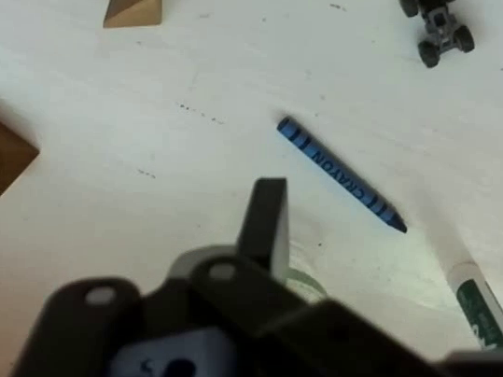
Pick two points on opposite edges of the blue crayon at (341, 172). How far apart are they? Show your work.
Actual size ≈ 8.4 cm
Opposite edges: (281, 120), (407, 229)
Apparent size = √((407 - 281)² + (229 - 120)²) = 167 px
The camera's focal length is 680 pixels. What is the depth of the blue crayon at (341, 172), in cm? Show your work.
Depth = focal length × actual size / apparent size = 680 × 8.4 / 167 = 34.2 cm
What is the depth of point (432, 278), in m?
0.357
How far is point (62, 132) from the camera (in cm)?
31.5
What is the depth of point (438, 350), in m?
0.369
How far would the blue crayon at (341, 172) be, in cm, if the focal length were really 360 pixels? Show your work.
Depth = focal length × actual size / apparent size = 360 × 8.4 / 167 = 18.1 cm
